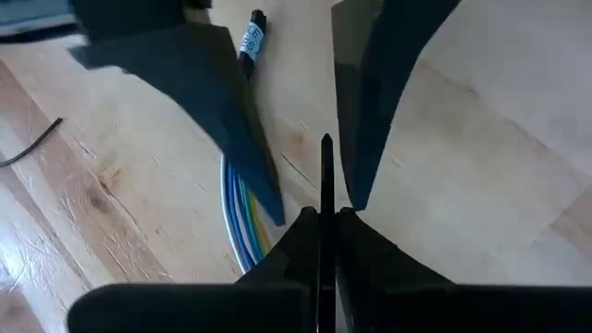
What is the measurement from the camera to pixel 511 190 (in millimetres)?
132

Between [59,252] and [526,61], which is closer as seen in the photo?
[526,61]

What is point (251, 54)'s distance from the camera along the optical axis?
6.62 inches

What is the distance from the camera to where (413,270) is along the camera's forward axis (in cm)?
6.1

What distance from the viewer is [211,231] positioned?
165 mm

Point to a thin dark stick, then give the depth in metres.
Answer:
(326, 230), 0.087 metres

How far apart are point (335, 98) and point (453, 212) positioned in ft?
0.261

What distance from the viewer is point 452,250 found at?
13.5 cm

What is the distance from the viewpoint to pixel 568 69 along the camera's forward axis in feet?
0.434

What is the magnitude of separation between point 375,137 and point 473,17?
10.4 cm

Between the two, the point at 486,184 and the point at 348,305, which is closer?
the point at 348,305

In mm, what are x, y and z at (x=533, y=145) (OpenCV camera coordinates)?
(105, -10, 132)

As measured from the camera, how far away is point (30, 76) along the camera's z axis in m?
0.215

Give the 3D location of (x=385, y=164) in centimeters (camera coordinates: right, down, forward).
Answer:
(4.3, -0.2, 14.7)

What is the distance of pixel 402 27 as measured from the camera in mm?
71

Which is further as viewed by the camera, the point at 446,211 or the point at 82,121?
the point at 82,121

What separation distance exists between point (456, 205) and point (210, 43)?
0.123m

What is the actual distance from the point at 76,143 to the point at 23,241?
0.075 metres
